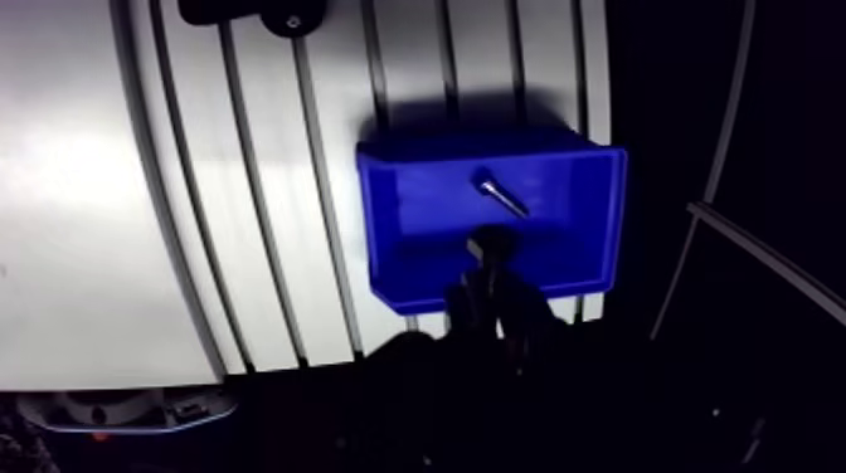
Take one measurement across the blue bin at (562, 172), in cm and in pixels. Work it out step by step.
Real span: about 17.2 cm
Edges: (367, 226), (622, 213)
Span in the image = sqrt((622 - 367)^2 + (226 - 213)^2) = 255 px
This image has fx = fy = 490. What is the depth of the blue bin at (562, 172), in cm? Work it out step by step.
Depth = focal length * real span / span in the image = 490 * 17.2 / 255 = 33.1 cm
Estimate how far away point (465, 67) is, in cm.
32.1
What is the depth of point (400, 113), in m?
0.332
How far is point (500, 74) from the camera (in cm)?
32.5
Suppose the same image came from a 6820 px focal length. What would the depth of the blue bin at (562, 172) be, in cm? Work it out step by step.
Depth = focal length * real span / span in the image = 6820 * 17.2 / 255 = 460.0 cm
